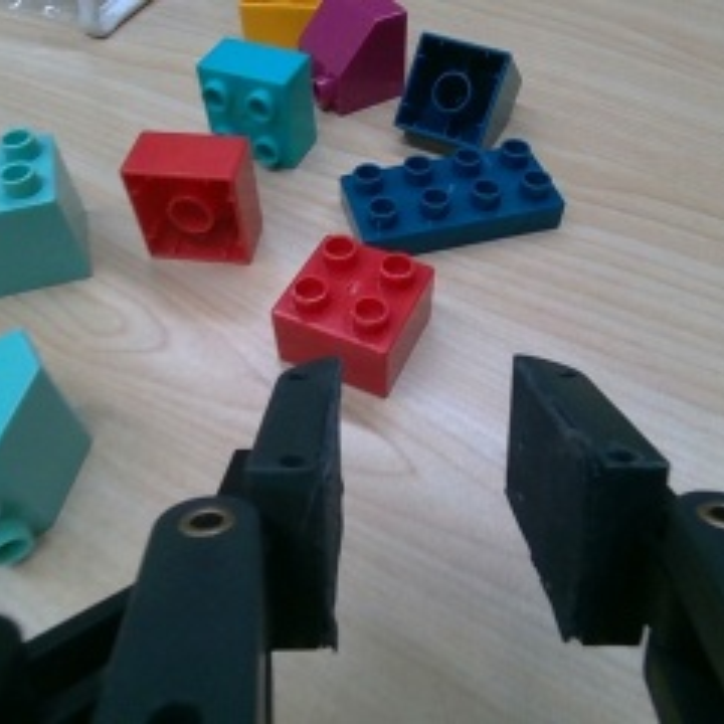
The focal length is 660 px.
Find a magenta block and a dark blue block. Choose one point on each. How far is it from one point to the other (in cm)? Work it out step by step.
Magenta block: at (354, 34), depth ≈ 22.7 cm
Dark blue block: at (429, 203), depth ≈ 19.1 cm
Offset across the image ≈ 7.1 cm
Depth offset = 22.7 - 19.1 = 3.6 cm
Total distance = √(offset across the image² + depth offset²) = √(7.1² + 3.6²) = 8.0 cm
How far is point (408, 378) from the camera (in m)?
0.17
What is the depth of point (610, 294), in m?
0.19
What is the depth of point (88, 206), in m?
0.21
